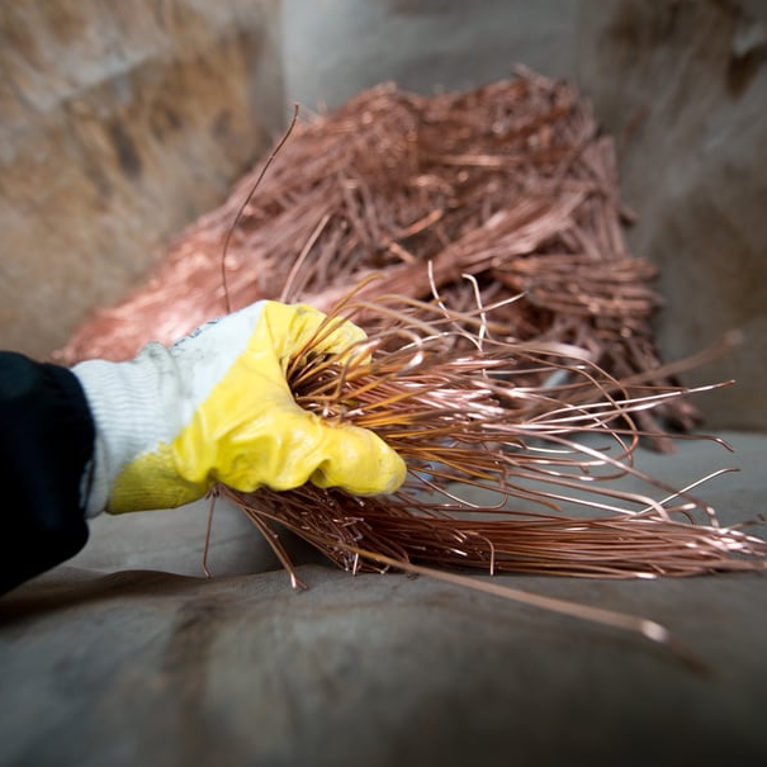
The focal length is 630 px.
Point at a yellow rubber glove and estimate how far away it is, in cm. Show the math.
Position in the image: (223, 417)
Edges: (96, 425), (398, 455)
Apparent size = √((398 − 96)² + (455 − 425)²) = 303 px
Physical size ≈ 17.2 cm
Depth = focal length × physical size / apparent size = 630 × 17.2 / 303 = 35.8 cm
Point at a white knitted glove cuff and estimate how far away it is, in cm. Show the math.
Position in the image: (128, 413)
Edges: (88, 517), (155, 342)
Apparent size = √((155 − 88)² + (517 − 342)²) = 187 px
Physical size ≈ 10.5 cm
Depth = focal length × physical size / apparent size = 630 × 10.5 / 187 = 35.4 cm
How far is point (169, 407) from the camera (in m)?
0.357
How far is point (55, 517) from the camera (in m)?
0.307
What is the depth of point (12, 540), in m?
0.301
